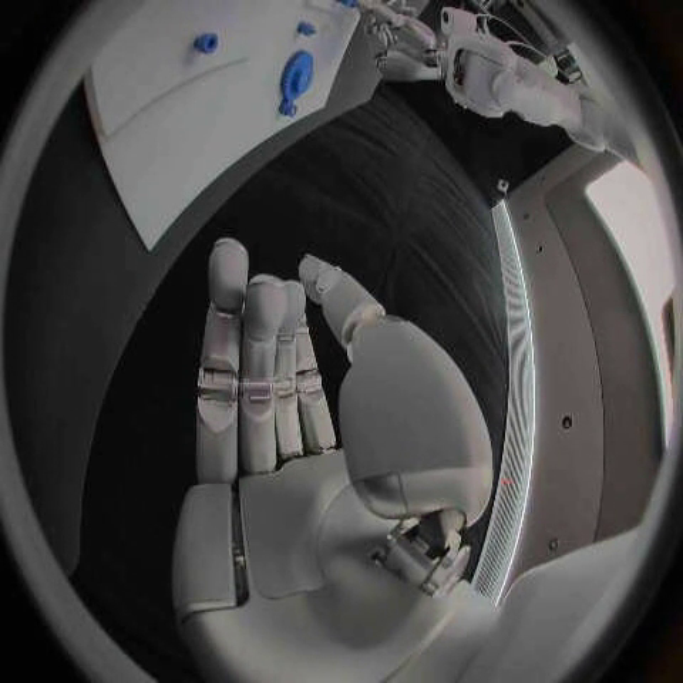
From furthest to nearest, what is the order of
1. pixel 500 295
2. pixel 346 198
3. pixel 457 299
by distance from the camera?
pixel 500 295, pixel 457 299, pixel 346 198

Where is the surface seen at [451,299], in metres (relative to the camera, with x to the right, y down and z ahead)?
(0.691, -0.203, 1.012)

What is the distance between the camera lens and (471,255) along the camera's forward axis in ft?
4.12

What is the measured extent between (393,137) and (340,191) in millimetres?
906

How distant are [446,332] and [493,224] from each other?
197.7cm

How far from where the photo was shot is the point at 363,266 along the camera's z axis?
773 millimetres

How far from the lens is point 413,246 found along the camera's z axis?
37.08 inches

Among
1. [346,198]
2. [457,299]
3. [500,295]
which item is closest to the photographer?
[346,198]

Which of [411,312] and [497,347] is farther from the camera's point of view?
[497,347]

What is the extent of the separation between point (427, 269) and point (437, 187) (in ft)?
2.67

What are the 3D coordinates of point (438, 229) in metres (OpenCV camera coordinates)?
(0.693, -0.607, 1.099)

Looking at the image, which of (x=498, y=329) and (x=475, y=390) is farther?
(x=498, y=329)

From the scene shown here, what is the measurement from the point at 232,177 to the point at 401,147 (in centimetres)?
154.8

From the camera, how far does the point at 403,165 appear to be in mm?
1087

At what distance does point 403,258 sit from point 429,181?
83.5 cm

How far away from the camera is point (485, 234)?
1.54m

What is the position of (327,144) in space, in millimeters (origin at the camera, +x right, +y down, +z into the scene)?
(-47, -865, 830)

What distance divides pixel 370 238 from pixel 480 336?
3.089ft

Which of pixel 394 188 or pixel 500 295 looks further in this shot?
pixel 500 295

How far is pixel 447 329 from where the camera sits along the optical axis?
0.94 m

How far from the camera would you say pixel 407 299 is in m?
0.85

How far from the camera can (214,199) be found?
202 mm

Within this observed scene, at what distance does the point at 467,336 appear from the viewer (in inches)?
40.19
